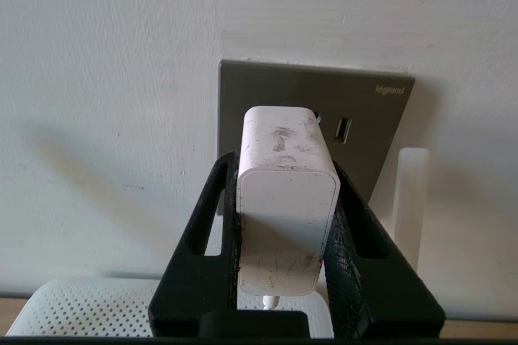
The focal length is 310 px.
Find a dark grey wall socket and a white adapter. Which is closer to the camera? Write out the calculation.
Dark grey wall socket: at (364, 115), depth ≈ 15.2 cm
White adapter: at (285, 201), depth ≈ 9.6 cm
Depths: 9.6 < 15.2
Closer to the camera: white adapter
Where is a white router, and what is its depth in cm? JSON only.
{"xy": [87, 307], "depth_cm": 20.8}
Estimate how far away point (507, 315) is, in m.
0.26
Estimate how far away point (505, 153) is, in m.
0.17
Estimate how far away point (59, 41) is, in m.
0.14
